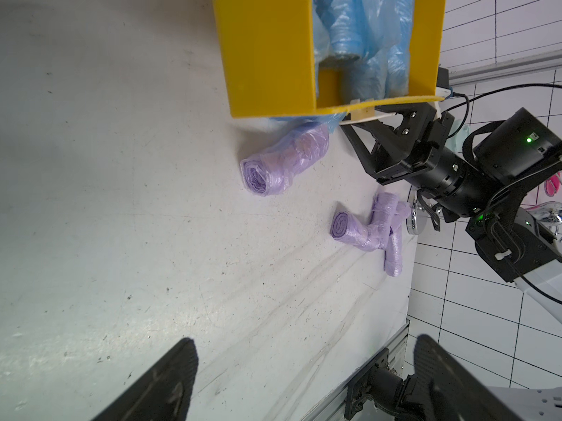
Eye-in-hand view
Along the camera's viewing axis, pixel (28, 278) is five inches out.
The distance from the camera to pixel (401, 204) comes out to nineteen inches.
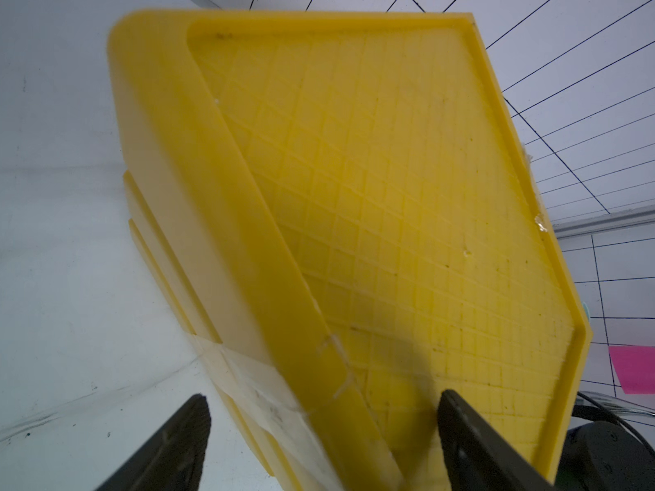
Along the camera's viewing axis, pixel (36, 436) is seven inches out.
The distance from the camera to pixel (157, 435) comes out to three inches.
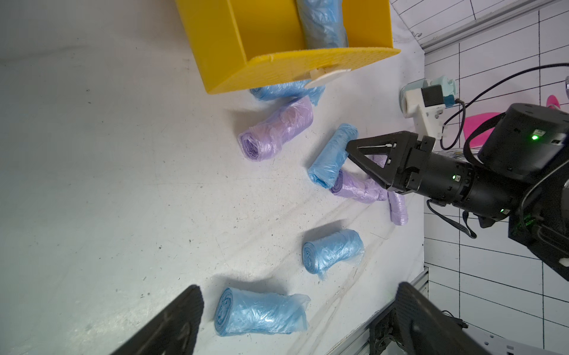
Along the camera's viewing axis, pixel (71, 196) is six inches out.
The distance from the camera to pixel (496, 307) comes out to twenty-two inches.
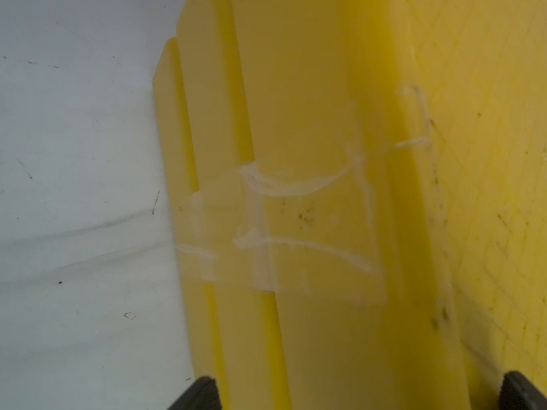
Along the camera's viewing axis, pixel (366, 107) is three inches out.
The distance from the camera to pixel (110, 295) comes out to ten inches.
